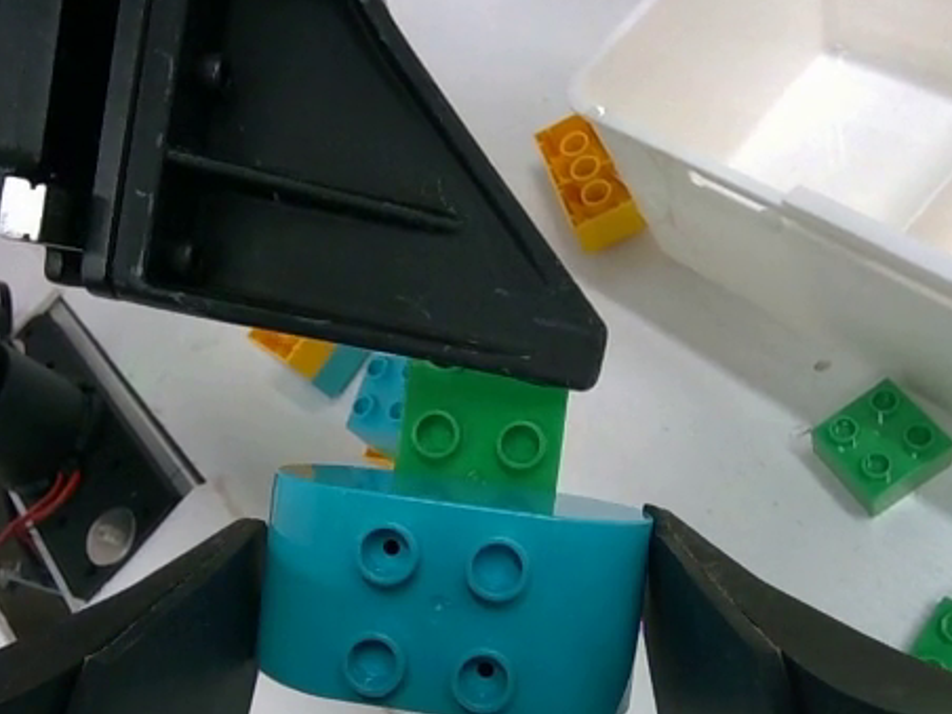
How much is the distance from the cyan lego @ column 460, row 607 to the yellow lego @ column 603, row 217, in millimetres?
264 mm
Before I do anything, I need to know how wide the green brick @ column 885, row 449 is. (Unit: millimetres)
34 mm
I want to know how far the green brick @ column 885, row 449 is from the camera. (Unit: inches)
10.6 in
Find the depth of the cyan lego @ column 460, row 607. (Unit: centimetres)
11.6 cm
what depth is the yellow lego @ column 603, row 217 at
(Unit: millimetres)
349 mm
